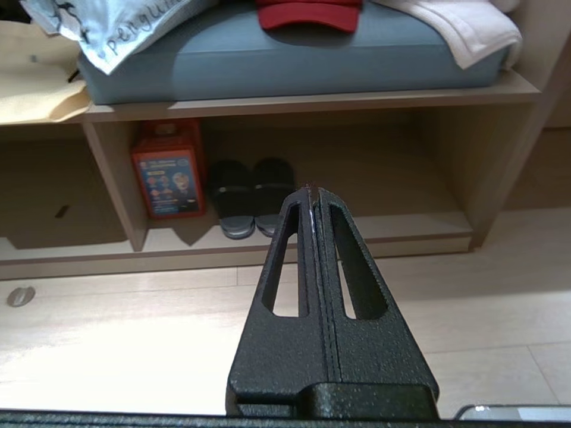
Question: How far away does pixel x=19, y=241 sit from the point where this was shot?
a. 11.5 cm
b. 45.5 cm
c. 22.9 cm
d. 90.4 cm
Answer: d

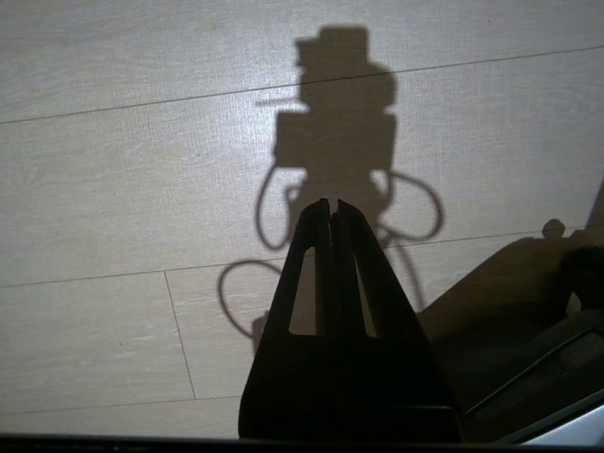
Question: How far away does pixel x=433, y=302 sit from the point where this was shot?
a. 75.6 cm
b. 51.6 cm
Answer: b

